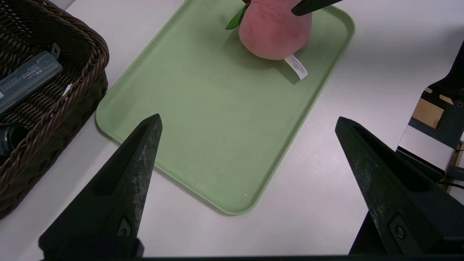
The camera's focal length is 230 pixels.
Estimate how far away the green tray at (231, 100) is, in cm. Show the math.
True size ~ 27.1 cm
Edge pixels: (160, 31), (301, 123)
Apparent size = sqrt((301 - 160)**2 + (123 - 31)**2) = 168 px
Depth = focal length * true size / apparent size = 230 * 27.1 / 168 = 37.1 cm
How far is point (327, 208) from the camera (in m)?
0.325
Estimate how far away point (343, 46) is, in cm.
38.8
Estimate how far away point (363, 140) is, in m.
0.101
